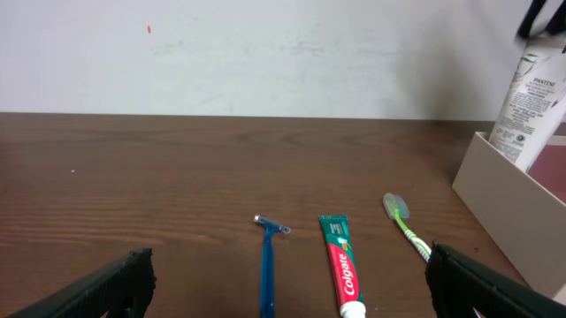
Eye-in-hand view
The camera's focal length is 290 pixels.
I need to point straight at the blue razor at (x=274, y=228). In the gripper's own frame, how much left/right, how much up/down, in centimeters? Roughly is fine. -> Left 1 cm / down 15 cm
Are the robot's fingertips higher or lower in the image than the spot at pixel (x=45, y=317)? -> Higher
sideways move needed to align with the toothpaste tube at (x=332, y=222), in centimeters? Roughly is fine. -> Right 6 cm
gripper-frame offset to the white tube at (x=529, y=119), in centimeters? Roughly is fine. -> Right 27 cm / down 3 cm / forward 23 cm
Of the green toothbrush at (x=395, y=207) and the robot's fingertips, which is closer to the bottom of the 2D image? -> The robot's fingertips
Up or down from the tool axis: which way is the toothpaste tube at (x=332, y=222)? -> Down
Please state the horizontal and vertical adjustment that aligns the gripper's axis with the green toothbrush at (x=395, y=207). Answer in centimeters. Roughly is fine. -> Right 14 cm / down 14 cm
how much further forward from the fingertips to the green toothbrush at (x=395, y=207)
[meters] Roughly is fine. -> ~0.23 m
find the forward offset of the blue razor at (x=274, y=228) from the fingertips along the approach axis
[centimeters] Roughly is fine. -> ~20 cm
